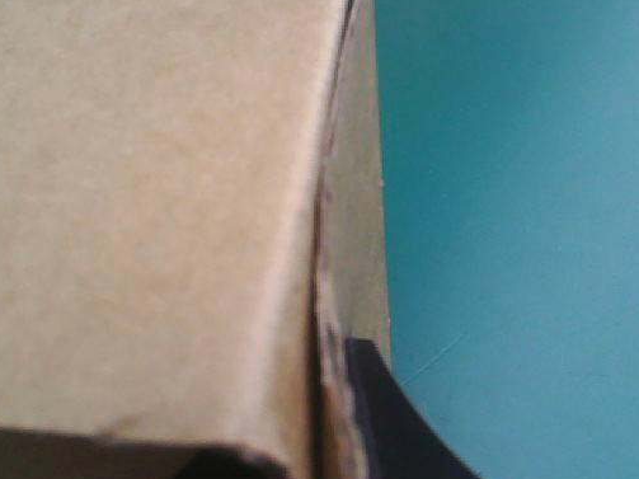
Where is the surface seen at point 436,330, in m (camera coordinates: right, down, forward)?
(0.050, 0.039, 0.269)

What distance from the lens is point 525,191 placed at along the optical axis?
0.300 m

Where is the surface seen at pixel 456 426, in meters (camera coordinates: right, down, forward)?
(0.053, 0.072, 0.247)

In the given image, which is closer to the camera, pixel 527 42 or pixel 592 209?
pixel 592 209

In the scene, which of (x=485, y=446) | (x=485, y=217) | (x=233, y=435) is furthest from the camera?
(x=485, y=217)

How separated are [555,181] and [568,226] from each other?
0.086 ft

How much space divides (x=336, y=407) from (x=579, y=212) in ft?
0.757

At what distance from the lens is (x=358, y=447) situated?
0.274ft

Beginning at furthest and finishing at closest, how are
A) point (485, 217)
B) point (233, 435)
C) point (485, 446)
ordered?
1. point (485, 217)
2. point (485, 446)
3. point (233, 435)

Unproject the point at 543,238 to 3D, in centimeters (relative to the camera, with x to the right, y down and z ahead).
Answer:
(10.1, -0.1, 28.5)

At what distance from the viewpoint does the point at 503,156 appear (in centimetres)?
31.3

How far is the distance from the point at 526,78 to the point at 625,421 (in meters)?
0.184

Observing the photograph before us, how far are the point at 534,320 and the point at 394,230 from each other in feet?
0.244

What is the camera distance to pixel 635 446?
0.234 metres

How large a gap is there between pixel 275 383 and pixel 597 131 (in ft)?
0.921

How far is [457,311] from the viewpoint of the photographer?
0.272 m

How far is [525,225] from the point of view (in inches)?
11.41

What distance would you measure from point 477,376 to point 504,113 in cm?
14.4

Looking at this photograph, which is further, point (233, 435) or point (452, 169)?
point (452, 169)

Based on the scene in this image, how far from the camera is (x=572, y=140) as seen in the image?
312mm

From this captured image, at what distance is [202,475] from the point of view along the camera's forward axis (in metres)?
0.076

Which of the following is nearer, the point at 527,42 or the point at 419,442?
the point at 419,442

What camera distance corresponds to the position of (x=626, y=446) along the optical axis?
234mm
